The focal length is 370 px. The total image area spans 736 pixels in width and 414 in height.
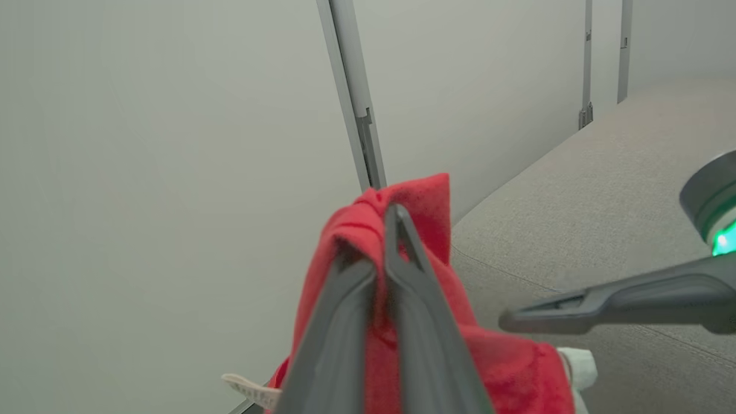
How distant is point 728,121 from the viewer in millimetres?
612

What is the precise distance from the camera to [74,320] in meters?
0.503

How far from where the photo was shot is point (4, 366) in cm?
46.3

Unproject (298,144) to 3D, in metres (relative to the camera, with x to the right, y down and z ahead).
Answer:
(-0.122, -0.114, 0.658)

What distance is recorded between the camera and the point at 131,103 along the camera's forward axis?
48.8cm

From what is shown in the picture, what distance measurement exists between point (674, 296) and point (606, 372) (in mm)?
338

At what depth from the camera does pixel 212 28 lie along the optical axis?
0.527 metres

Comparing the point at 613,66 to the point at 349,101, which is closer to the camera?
the point at 349,101

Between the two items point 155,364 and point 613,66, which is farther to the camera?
point 613,66

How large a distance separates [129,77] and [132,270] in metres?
0.267

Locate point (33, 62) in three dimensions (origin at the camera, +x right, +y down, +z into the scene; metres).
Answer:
(-0.385, -0.167, 0.416)

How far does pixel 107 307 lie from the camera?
20.67 inches

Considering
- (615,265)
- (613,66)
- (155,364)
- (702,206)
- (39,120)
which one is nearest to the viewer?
(702,206)

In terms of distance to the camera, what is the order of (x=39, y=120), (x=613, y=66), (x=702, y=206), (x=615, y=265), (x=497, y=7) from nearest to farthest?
(x=702, y=206), (x=615, y=265), (x=39, y=120), (x=497, y=7), (x=613, y=66)

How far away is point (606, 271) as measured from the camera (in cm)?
39.4

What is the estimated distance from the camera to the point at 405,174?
2.798ft

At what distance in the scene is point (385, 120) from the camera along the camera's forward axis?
777 millimetres

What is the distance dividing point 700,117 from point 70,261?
1.092 meters

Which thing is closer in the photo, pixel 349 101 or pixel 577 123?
pixel 349 101

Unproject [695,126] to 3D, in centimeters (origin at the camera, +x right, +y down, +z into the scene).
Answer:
(61.2, -14.9, 62.1)

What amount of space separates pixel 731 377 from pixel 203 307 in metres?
0.667

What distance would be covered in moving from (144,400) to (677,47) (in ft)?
5.546

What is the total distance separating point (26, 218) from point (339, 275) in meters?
0.549
